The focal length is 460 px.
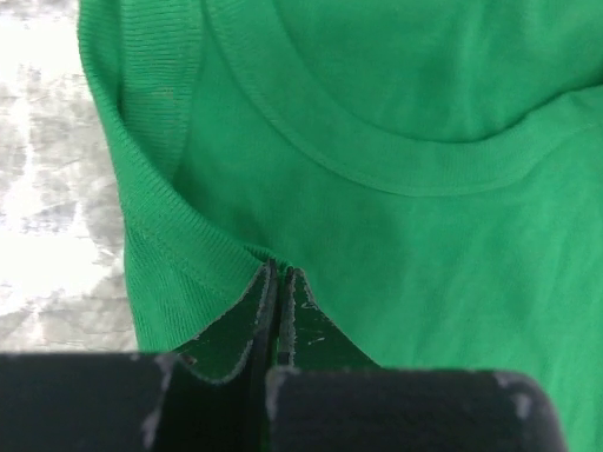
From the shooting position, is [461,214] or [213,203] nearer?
[213,203]

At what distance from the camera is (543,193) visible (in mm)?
217

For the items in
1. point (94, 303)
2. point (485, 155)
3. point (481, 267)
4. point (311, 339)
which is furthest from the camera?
point (481, 267)

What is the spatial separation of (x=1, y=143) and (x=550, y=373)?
0.29 metres

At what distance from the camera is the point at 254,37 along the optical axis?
16.1 cm

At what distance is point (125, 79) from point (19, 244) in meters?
0.07

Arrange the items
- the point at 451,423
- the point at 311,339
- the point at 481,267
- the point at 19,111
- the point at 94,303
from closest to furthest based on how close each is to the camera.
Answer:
the point at 451,423 < the point at 311,339 < the point at 19,111 < the point at 94,303 < the point at 481,267

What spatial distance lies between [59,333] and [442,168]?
6.65 inches

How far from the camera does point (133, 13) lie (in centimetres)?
14.5

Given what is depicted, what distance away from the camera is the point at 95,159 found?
162 mm

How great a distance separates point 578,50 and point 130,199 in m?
0.19

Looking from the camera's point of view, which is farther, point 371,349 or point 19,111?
point 371,349

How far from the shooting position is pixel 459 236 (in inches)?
8.32

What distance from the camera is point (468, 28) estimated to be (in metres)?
0.18

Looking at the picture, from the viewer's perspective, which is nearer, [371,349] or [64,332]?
[64,332]

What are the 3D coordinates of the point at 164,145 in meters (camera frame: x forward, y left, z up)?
(0.162, 0.048, 0.028)

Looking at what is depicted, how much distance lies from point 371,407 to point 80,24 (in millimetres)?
153

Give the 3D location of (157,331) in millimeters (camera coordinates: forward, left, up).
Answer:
(171, 53, -39)

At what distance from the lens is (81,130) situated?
0.518 ft

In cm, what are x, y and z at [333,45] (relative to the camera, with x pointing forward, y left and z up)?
(17.1, -1.2, 6.7)

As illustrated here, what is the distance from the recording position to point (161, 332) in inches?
6.71

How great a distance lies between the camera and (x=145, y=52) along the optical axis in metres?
0.15

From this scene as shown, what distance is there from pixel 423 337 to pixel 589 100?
0.13 metres
